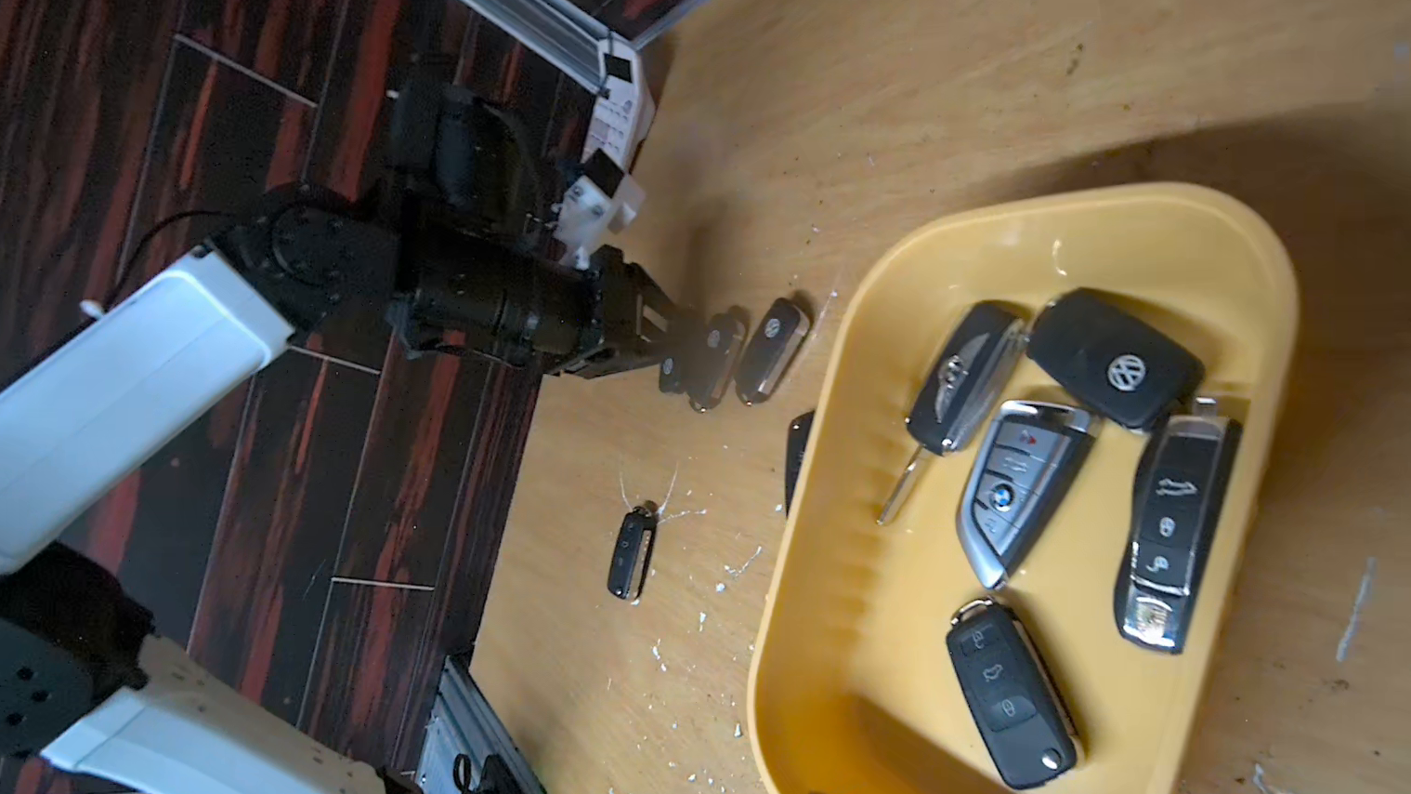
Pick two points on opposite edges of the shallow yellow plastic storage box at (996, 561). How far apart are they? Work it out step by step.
True size ≈ 16.4 cm
Opposite edges: (792, 508), (1221, 620)
Size in pixels = √((1221 − 792)² + (620 − 508)²) = 443 px
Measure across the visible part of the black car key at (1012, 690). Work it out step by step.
True size ≈ 3.3 cm
Opposite edges: (970, 710), (1048, 674)
Size in pixels = √((1048 − 970)² + (710 − 674)²) = 86 px
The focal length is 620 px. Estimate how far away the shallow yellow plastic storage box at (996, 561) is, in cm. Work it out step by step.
Distance from the camera = focal length × true size ÷ size in pixels = 620 × 16.4 ÷ 443 = 23.0 cm
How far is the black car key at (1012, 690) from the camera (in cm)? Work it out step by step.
Distance from the camera = focal length × true size ÷ size in pixels = 620 × 3.3 ÷ 86 = 23.8 cm
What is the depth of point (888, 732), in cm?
30.6
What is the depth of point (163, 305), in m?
0.311
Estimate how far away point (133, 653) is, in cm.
35.1
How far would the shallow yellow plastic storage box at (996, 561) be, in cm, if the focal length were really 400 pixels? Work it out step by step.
Distance from the camera = focal length × true size ÷ size in pixels = 400 × 16.4 ÷ 443 = 14.8 cm
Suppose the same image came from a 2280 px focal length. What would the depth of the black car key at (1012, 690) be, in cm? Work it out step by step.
Distance from the camera = focal length × true size ÷ size in pixels = 2280 × 3.3 ÷ 86 = 87.5 cm
